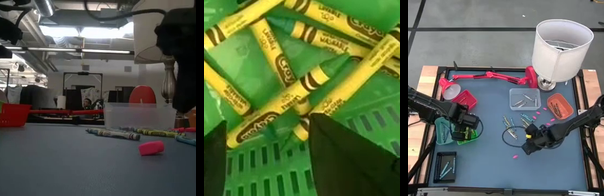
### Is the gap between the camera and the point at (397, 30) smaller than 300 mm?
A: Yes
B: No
A

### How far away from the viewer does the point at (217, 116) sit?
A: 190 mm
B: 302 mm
A

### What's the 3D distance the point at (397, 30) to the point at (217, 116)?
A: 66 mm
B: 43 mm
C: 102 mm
C

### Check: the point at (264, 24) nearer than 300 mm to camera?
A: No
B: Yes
B

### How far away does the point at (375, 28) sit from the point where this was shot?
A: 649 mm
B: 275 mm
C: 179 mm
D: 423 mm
C

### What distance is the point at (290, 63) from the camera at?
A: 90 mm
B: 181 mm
B

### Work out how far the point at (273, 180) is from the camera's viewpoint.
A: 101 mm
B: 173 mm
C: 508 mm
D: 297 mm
B

